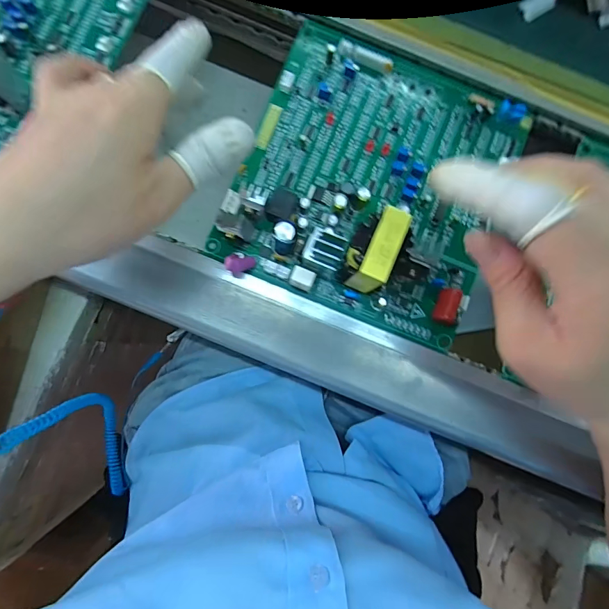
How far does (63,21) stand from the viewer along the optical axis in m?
0.271

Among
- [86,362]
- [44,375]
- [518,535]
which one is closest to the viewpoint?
[44,375]

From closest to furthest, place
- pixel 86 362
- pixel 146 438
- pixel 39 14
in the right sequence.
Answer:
pixel 39 14, pixel 146 438, pixel 86 362

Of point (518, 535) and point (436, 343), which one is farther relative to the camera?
point (518, 535)

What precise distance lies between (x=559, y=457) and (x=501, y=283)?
0.483ft

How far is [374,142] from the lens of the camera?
269 mm

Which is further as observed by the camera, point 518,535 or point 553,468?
point 518,535

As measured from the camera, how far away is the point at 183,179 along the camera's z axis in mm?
175

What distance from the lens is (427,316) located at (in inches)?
10.26

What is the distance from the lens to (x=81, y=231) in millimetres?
155

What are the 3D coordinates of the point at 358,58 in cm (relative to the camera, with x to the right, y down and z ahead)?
(3.8, -17.5, 27.4)

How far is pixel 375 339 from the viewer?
249 millimetres

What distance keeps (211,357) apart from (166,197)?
0.836 feet

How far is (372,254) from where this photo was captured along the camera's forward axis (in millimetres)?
213

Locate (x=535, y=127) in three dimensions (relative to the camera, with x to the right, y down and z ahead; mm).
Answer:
(173, -132, 289)

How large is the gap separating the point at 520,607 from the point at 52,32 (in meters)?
0.849

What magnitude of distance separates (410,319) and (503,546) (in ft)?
1.989

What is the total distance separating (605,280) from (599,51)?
10.38 inches

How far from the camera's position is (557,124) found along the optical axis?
284 millimetres

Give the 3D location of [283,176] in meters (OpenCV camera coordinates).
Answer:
(-0.014, -0.089, 0.268)

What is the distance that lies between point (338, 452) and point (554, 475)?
15.5 cm

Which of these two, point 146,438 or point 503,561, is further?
point 503,561

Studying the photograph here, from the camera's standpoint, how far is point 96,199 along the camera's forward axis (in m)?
0.153
